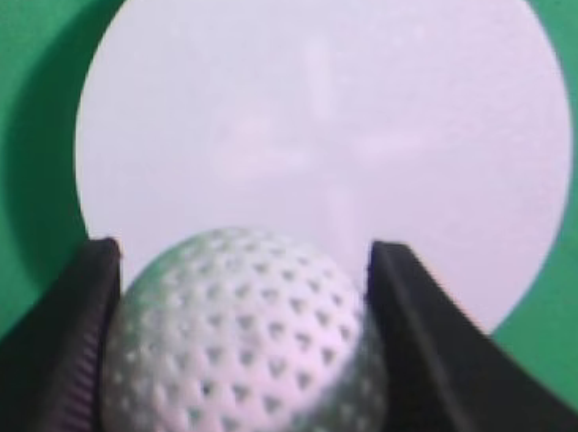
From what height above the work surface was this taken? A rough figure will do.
8 inches
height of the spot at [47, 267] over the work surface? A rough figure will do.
0 inches
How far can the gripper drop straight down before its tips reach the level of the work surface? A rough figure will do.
3 inches
